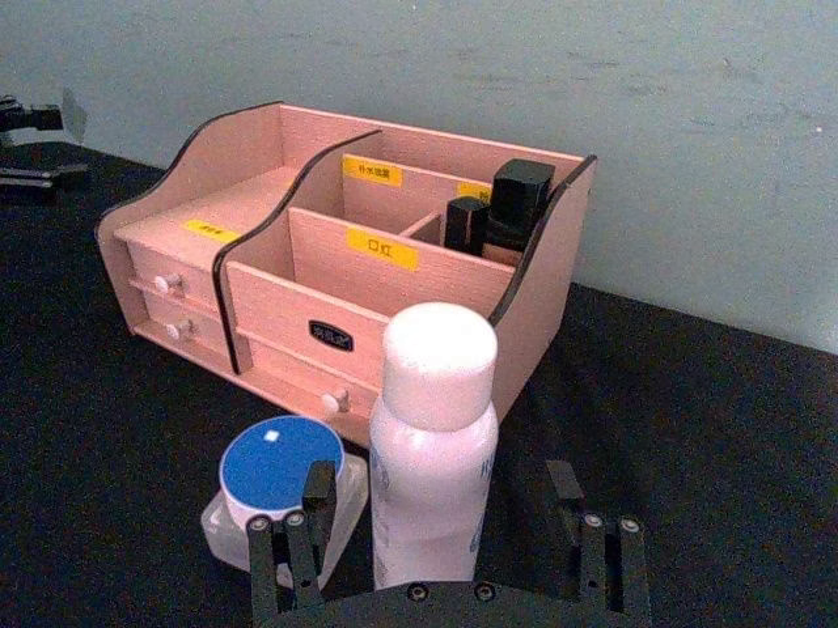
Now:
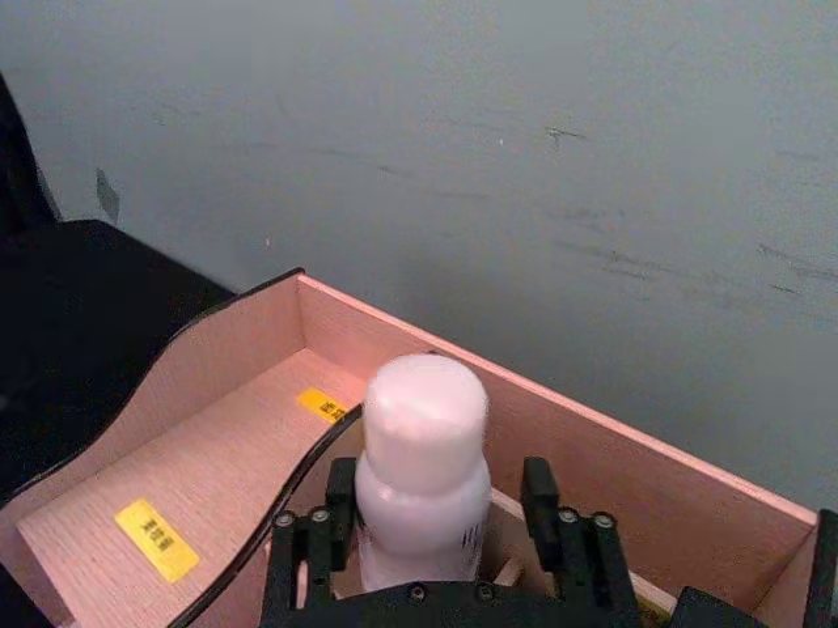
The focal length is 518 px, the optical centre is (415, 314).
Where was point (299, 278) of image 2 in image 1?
[280, 106]
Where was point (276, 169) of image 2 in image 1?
[245, 59]
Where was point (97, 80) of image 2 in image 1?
out of view
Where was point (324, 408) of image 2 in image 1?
hidden
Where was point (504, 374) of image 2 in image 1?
[423, 131]
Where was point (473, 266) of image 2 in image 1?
[400, 108]
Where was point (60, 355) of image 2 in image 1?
[67, 219]
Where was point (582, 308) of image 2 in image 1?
[473, 122]
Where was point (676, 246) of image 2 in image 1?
[523, 63]
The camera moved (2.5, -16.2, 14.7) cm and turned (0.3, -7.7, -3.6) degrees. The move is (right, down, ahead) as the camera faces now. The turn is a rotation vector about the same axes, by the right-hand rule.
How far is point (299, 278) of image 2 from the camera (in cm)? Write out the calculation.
In image 1: (280, 106)
Lens distortion: small
Without the rotation = (280, 106) rotated by (-0.3, 7.7, 3.6) degrees = (365, 108)
Shift in y = 108 − 278 = -170 px
Pixels from centre = 108 − 314 = -206 px
Depth = (focal length × move down − pixels from centre × move ahead) ÷ shift = (518 × (-16.2) − (-206) × 14.7) ÷ (-170) = (-8391.6 − (-3028.2)) ÷ (-170) = -5363.4 ÷ (-170) = 31.5 cm
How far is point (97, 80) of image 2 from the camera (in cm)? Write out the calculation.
In image 1: out of view, so can't triangulate
Depth by eye ≈ 55.3 cm
